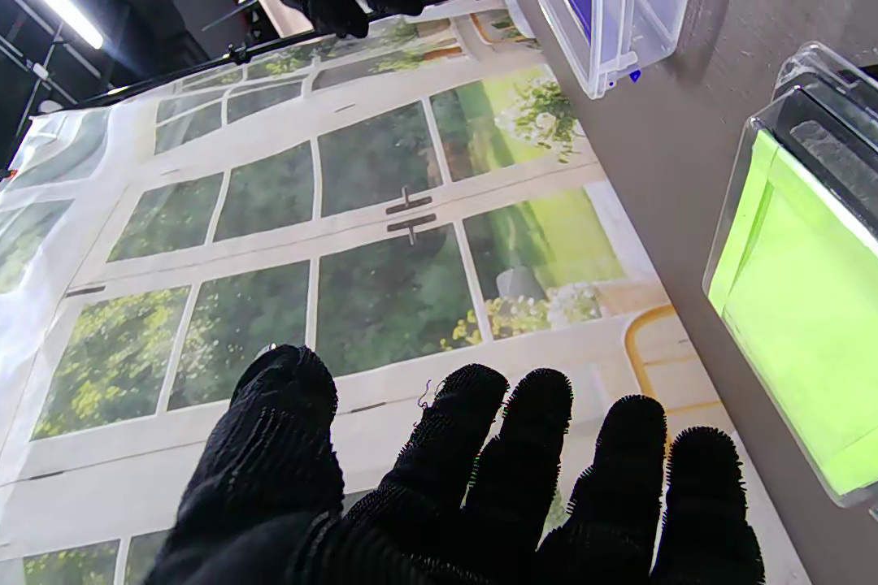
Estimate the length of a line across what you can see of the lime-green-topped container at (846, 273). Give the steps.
Actual span ≈ 18.1 cm
Edge pixels: (845, 62), (845, 504)
Span in the image = 504 - 62 = 442 px
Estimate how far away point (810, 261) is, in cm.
16.8
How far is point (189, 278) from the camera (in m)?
0.63
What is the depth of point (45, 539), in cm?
46.6
